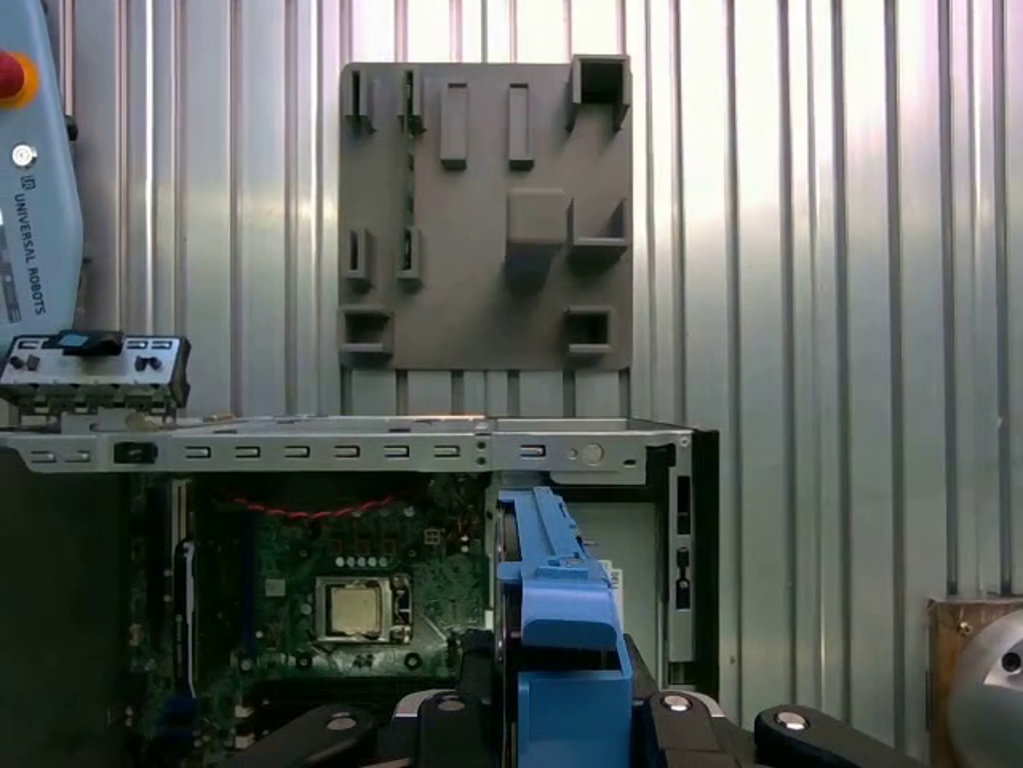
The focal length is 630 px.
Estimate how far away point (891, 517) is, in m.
0.46
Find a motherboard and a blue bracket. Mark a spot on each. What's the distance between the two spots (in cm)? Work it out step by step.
Motherboard: pixel (293, 592), depth ≈ 42.9 cm
Blue bracket: pixel (573, 711), depth ≈ 11.1 cm
Offset in the image plane ≈ 17.9 cm
Depth offset = 42.9 − 11.1 = 31.8 cm
Straight-line distance = √(offset in the image plane² + depth offset²) = √(17.9² + 31.8²) = 36.5 cm
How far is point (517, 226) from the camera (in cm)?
30.7
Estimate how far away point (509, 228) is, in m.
0.31
